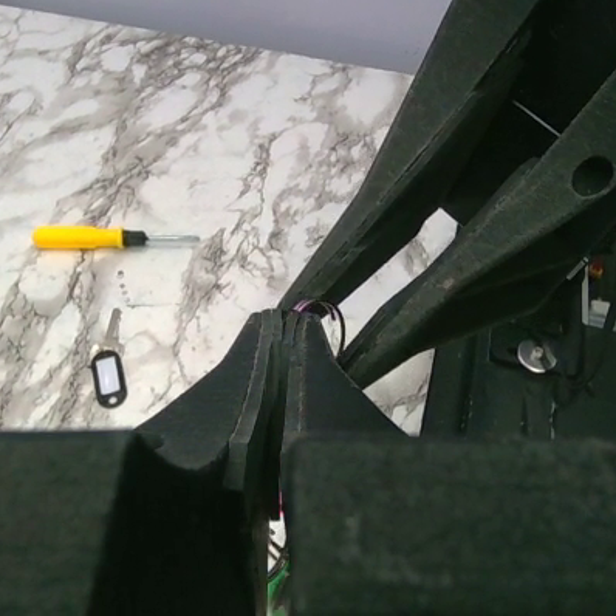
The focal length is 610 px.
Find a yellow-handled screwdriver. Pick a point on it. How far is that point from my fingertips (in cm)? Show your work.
Where the fingertips would meet: at (287, 329), depth ≈ 14.9 cm
Yellow-handled screwdriver: at (50, 237), depth ≈ 53.0 cm
Forward = object depth - fingertip depth = 53.0 - 14.9 = 38.1 cm
Right of the fingertips ≈ -22.5 cm
Down from the fingertips ≈ -3.2 cm
Straight-line distance = sqrt(forward^2 + right^2 + down^2) = sqrt(38.1^2 + (-22.5)^2 + (-3.2)^2) = 44.4 cm
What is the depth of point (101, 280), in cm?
51.9
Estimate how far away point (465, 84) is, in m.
0.145
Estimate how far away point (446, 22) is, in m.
0.147
